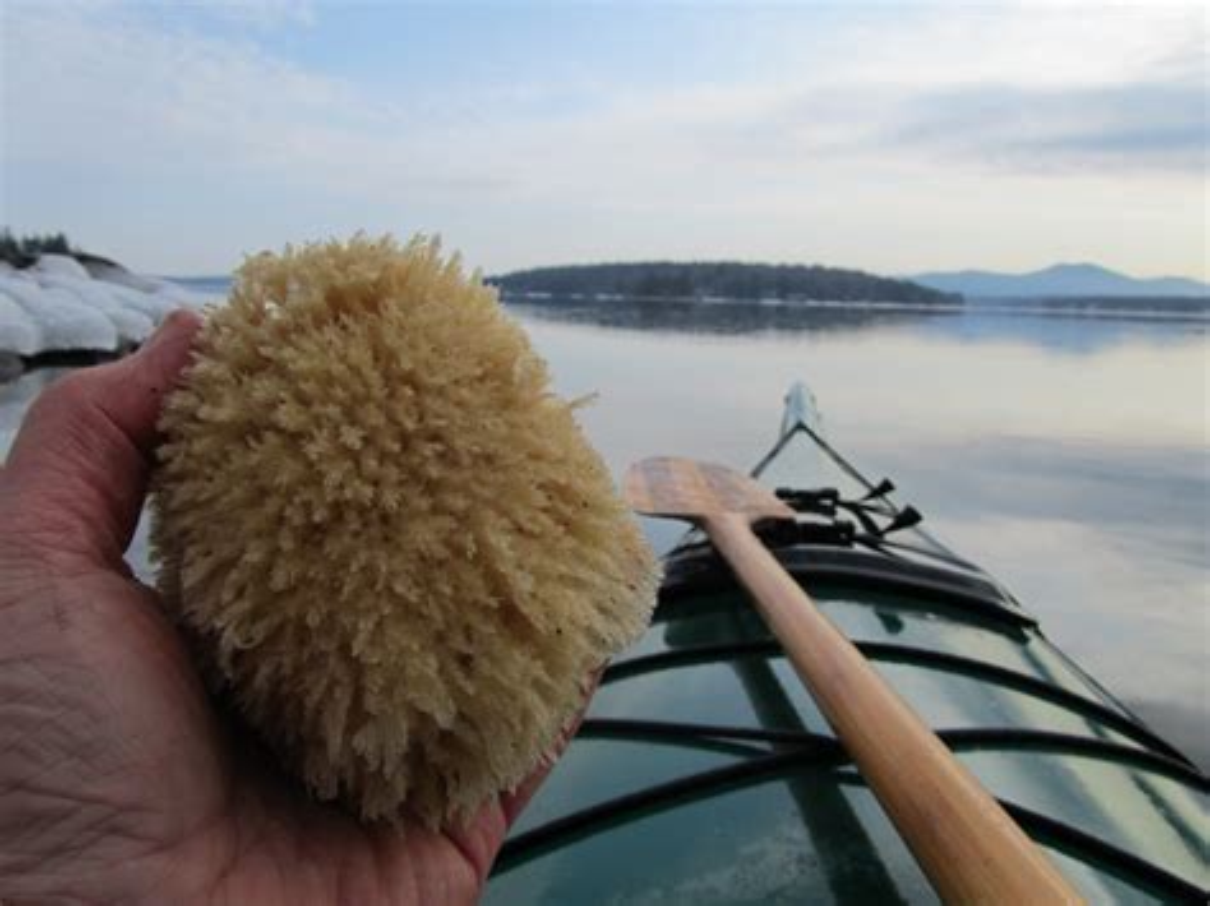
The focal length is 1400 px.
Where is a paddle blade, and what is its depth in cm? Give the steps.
Pixel: (698, 491)
Opposite edges: (626, 481), (792, 511)
Apparent size = sqrt((792 - 626)^2 + (511 - 481)^2) = 169 px
Real size ≈ 17.0 cm
Depth = focal length * real size / apparent size = 1400 * 17.0 / 169 = 140.8 cm
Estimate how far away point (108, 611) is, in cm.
66.0
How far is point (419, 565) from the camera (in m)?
0.624
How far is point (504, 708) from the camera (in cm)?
62.9
